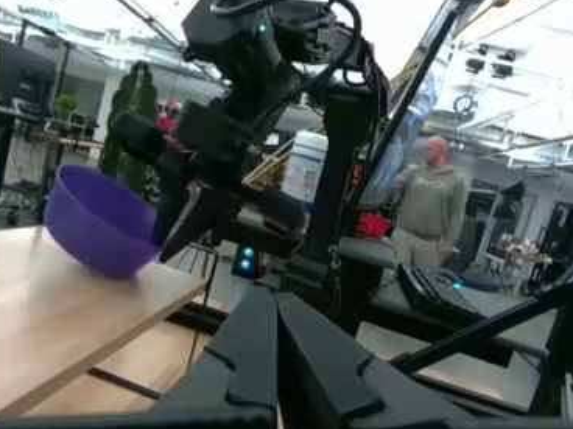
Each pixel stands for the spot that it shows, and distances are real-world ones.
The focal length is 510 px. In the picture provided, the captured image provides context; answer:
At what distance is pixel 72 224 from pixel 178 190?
0.311 feet

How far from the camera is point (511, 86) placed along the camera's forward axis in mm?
3862

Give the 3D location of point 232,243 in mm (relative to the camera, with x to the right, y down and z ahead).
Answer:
(-114, 60, 1042)

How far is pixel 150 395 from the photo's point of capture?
1.720 feet

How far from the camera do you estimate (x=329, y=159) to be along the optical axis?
0.73 metres

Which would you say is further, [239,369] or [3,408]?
[3,408]

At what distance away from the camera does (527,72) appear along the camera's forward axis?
381.5 cm

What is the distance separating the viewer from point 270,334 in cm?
8.1

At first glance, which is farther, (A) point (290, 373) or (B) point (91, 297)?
(B) point (91, 297)

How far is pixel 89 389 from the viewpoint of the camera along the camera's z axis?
50.0 centimetres

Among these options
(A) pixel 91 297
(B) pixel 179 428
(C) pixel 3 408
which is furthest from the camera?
(A) pixel 91 297

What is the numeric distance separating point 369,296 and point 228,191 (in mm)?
651

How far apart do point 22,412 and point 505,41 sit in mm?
4182

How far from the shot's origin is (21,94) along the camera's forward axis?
3326 mm

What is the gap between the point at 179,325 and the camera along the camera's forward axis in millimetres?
735

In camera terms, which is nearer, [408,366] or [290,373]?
[290,373]

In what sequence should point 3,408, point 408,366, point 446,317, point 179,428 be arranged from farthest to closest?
point 446,317 > point 408,366 > point 3,408 > point 179,428

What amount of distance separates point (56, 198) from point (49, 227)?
0.03m

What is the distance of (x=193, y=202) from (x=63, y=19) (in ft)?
13.65

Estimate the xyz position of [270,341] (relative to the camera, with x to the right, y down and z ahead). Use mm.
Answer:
(-3, 20, 80)

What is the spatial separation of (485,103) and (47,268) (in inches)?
158.32

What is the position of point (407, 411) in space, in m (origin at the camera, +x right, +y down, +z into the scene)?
(0.014, 0.023, 0.060)

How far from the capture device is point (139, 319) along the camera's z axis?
354 millimetres
